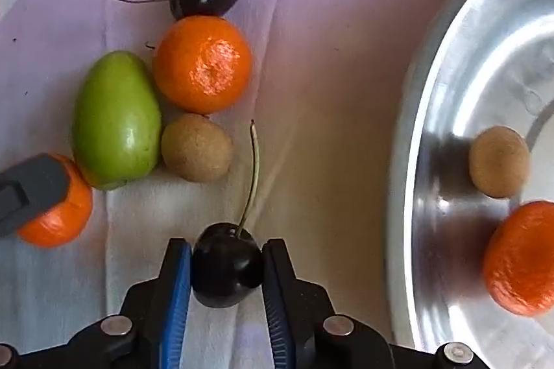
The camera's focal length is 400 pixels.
<question>how wide would u say the tangerine at (201, 61) is</question>
<answer>36 mm</answer>
<question>For this image, determine the depth of the steel bowl.</question>
<answer>131 mm</answer>
<question>Depth to the tangerine at (201, 61), please.</question>
<answer>139 mm</answer>
